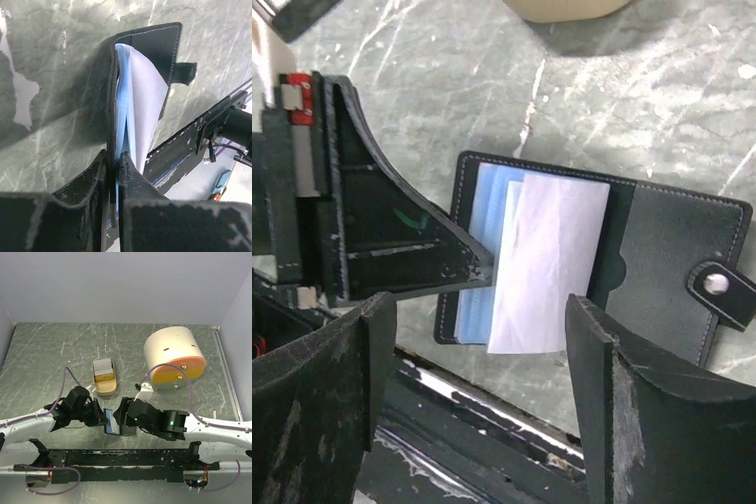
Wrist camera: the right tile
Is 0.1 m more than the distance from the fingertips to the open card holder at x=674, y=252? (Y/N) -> N.
